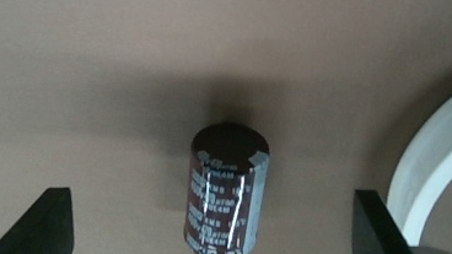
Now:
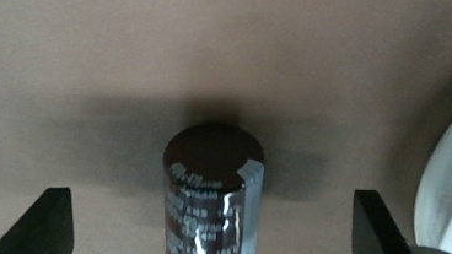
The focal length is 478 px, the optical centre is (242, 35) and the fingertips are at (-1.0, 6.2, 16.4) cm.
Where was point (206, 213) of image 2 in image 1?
[223, 190]
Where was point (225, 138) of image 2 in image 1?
[240, 135]
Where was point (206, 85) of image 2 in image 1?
[227, 84]
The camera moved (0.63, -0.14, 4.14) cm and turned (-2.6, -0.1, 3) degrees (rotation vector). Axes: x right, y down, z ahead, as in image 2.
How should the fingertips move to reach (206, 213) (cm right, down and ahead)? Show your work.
Same point in image 1: (223, 190)
Lens distortion: small
With the camera's turn undone = (223, 190) rotated by (2.6, 0.1, -3) degrees = (232, 167)
Shift in y = 167 - 213 = -46 px
Pixels from centre = 167 - 35 = 132 px
Depth = (focal length * move down - pixels from centre * move ahead) / shift = (478 * (-0.14) - 132 * 4.14) / (-46) = (-66.92 - 546.48) / (-46) = -613.4 / (-46) = 13.3 cm
Right of the camera = (x - centre x) * depth / focal length = (206 - 242) * 13.3 / 478 = -1.0 cm
Down from the camera = (y - centre y) * depth / focal length = (213 - 35) * 13.3 / 478 = 5.0 cm
From the fingertips = (right, down, depth) - fingertips = (-1.0, 5.0, 13.3) - (-1.0, 6.2, 16.4) = (0.0, -1.2, -3.1) cm
Between the fingers? maybe
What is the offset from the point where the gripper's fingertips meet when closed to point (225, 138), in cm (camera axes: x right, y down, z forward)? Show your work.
Same point in image 1: (240, 135)
Lens distortion: small
With the camera's turn undone = (240, 135) rotated by (2.6, 0.1, -3) degrees = (245, 113)
Shift in y = 113 - 138 = -25 px
Pixels from centre = 113 - 35 = 78 px
Depth = (focal length * move down - pixels from centre * move ahead) / shift = (478 * (-0.14) - 78 * 4.14) / (-25) = (-66.92 - 322.92) / (-25) = -389.84 / (-25) = 15.6 cm
Right of the camera = (x - centre x) * depth / focal length = (225 - 242) * 15.6 / 478 = -0.6 cm
Down from the camera = (y - centre y) * depth / focal length = (138 - 35) * 15.6 / 478 = 3.4 cm
From the fingertips = (right, down, depth) - fingertips = (-0.6, 3.4, 15.6) - (-1.0, 6.2, 16.4) = (0.4, -2.8, -0.8) cm
Between the fingers? no
